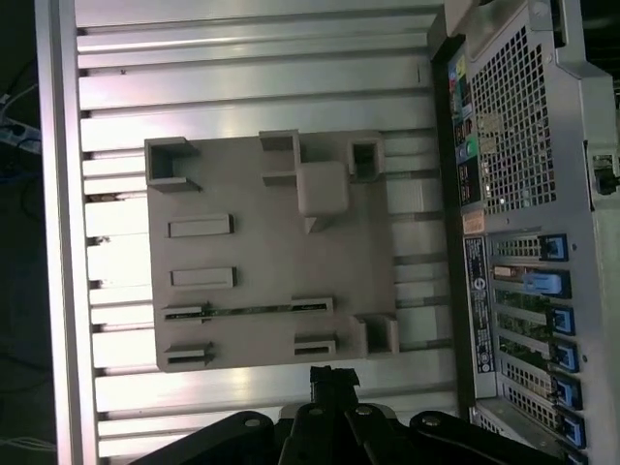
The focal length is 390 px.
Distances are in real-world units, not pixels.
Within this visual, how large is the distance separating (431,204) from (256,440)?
0.982 feet

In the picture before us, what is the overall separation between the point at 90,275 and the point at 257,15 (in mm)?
288

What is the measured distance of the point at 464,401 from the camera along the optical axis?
13.46 inches

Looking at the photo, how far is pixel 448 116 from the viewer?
1.122ft

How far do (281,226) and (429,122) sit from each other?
170 millimetres

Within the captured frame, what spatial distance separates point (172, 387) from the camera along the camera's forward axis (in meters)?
0.346

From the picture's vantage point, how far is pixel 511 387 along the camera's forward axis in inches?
12.18

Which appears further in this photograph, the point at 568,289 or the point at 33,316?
the point at 33,316

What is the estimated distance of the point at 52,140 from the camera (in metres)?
0.352

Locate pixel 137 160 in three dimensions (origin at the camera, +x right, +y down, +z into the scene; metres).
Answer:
(-0.158, -0.072, 0.353)

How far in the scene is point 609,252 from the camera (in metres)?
0.187

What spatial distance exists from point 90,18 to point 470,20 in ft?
1.110

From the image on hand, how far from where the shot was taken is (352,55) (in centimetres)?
36.2

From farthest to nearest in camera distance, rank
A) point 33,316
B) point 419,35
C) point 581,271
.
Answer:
point 33,316 > point 419,35 > point 581,271

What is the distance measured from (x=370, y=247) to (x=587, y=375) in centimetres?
18.6

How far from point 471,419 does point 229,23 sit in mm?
428

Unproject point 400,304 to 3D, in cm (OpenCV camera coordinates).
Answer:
(8.5, 6.1, 35.4)

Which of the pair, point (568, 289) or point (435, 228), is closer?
point (568, 289)

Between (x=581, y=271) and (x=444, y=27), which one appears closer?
(x=581, y=271)

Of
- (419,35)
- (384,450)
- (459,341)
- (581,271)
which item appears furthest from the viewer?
(419,35)

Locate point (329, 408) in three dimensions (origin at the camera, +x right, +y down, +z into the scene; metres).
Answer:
(0.006, 0.050, 0.112)

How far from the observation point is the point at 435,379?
0.351m

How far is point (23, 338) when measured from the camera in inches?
45.48
